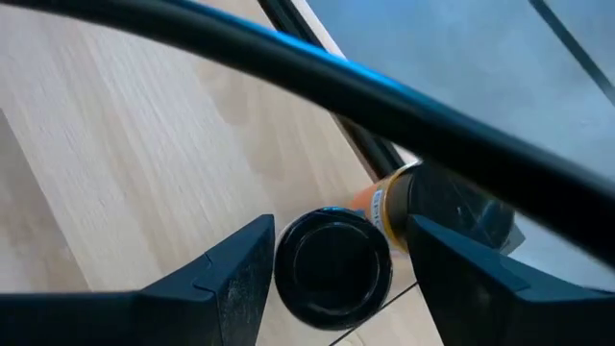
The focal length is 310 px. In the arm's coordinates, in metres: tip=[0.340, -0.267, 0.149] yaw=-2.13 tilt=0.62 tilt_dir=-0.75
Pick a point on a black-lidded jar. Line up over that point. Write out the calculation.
Black-lidded jar: at (334, 266)
Spot straight below the gripper: (340, 228)
Error right in the image ≈ -0.001 m
Error up in the image ≈ -0.013 m
Image right, in the arm's axes = (cos(yaw), sin(yaw)) = (cos(-2.13), sin(-2.13)) = (-0.531, -0.848)
Image up, in the arm's axes = (-sin(yaw), cos(yaw)) = (0.848, -0.531)
Move = error right × image right + error up × image up = -0.001 × (-0.531, -0.848) + (-0.013) × (0.848, -0.531) = (-0.010, 0.008) m
Target = tip + move = (0.340, -0.267) + (-0.010, 0.008) = (0.330, -0.259) m
Distance to move = √((-0.010)² + 0.008²) = 0.013 m
Lined up before moving (within 0.02 m)? 0.013 < 0.02, so yes
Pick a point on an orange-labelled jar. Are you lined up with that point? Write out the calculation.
Orange-labelled jar: at (385, 208)
Spot straight below the gripper: (340, 228)
Error right in the image ≈ 0.023 m
Error up in the image ≈ 0.010 m
Image right, in the arm's axes = (cos(yaw), sin(yaw)) = (cos(-2.13), sin(-2.13)) = (-0.531, -0.848)
Image up, in the arm's axes = (-sin(yaw), cos(yaw)) = (0.848, -0.531)
Move = error right × image right + error up × image up = 0.023 × (-0.531, -0.848) + 0.010 × (0.848, -0.531) = (-0.004, -0.025) m
Target = tip + move = (0.340, -0.267) + (-0.004, -0.025) = (0.336, -0.292) m
Distance to move = √((-0.004)² + (-0.025)²) = 0.025 m
Lined up (within 0.02 m)? 0.025 ≥ 0.02, so no
